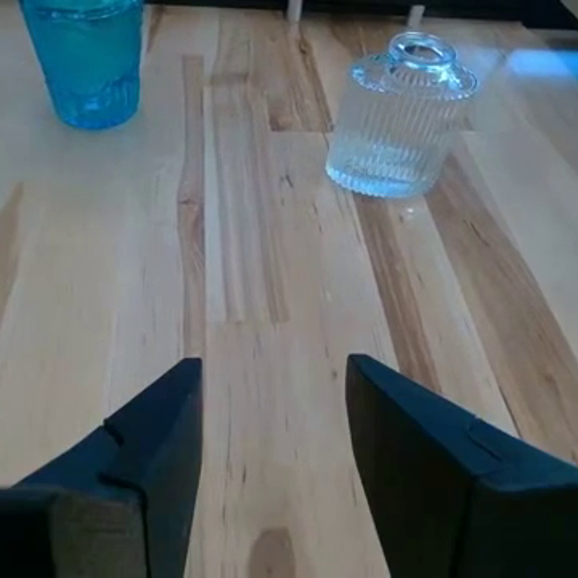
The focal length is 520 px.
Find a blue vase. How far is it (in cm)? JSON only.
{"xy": [85, 31], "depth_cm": 28.4}
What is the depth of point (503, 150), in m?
0.348
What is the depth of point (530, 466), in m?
0.061
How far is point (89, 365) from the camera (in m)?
0.229
